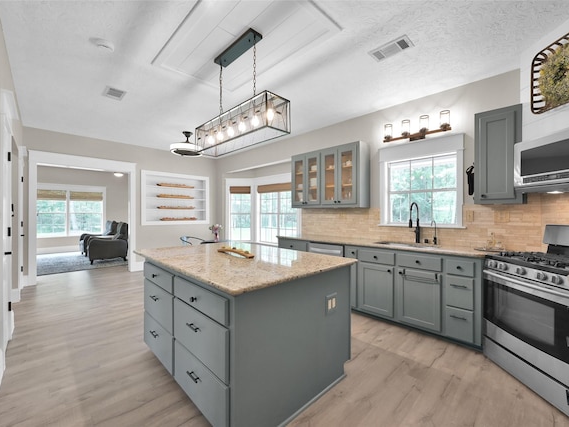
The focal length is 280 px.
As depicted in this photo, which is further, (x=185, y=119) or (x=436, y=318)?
(x=185, y=119)

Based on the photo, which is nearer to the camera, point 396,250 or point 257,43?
point 257,43

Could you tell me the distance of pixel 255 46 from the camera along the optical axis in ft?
8.24

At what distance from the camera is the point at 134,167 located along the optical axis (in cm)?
632

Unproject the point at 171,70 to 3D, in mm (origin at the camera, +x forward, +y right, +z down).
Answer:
(2997, -1190, -1521)

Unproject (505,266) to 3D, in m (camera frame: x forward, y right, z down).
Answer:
(2.19, 1.83, 0.44)

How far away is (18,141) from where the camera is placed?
425 cm

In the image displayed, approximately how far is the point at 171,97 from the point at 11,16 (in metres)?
1.59

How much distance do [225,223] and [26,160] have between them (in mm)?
3939

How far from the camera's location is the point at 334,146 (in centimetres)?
435

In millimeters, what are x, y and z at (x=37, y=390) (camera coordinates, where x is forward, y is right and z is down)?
(2151, -1829, 1317)

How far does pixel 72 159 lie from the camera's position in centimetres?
557

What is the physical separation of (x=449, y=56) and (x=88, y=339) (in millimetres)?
4630

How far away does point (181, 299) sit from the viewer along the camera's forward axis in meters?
1.97

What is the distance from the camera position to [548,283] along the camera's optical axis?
181cm

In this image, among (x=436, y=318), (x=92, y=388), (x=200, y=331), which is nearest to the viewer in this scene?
(x=200, y=331)

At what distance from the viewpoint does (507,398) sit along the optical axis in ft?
6.16

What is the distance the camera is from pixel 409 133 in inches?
140

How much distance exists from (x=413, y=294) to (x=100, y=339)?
10.9 ft

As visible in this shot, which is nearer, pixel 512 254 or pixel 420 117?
pixel 512 254

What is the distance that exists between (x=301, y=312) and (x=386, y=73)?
8.76ft

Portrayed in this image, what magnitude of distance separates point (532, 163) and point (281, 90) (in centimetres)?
271

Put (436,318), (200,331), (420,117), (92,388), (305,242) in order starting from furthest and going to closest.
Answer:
(305,242) > (420,117) > (436,318) > (92,388) > (200,331)
